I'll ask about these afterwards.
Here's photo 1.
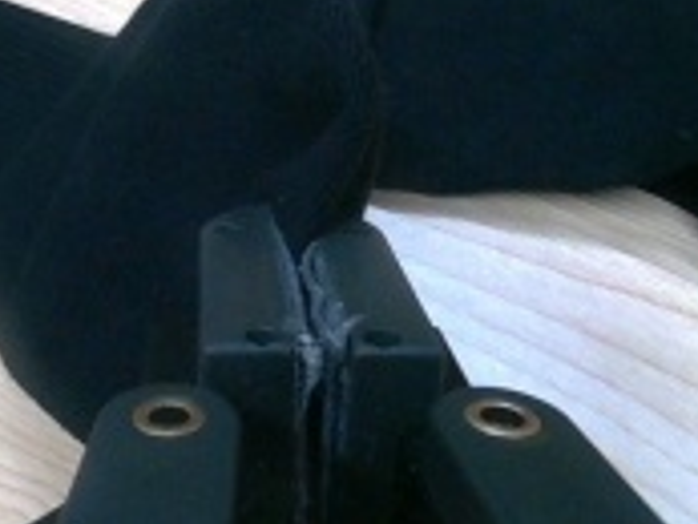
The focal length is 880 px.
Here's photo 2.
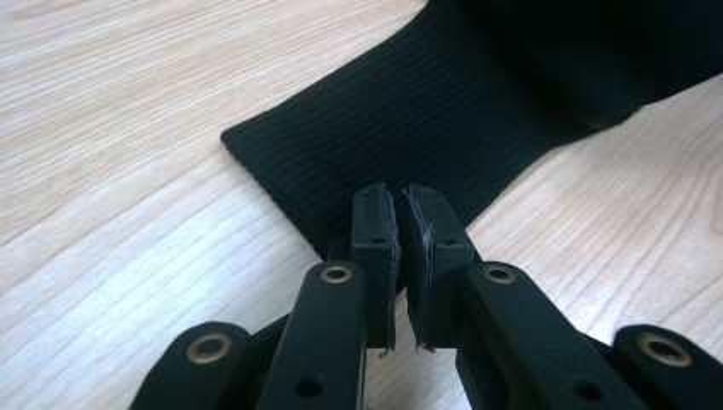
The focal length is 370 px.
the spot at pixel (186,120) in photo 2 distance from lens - 13 cm
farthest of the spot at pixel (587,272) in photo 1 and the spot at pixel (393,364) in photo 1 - The spot at pixel (587,272) in photo 1
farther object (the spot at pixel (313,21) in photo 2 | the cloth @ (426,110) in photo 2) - The spot at pixel (313,21) in photo 2
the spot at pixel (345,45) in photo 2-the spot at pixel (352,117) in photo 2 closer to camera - The spot at pixel (352,117) in photo 2
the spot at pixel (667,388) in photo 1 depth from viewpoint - 20 cm
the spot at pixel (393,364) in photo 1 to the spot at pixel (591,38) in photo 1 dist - 17 cm
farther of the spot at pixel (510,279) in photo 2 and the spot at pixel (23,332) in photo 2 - The spot at pixel (23,332) in photo 2
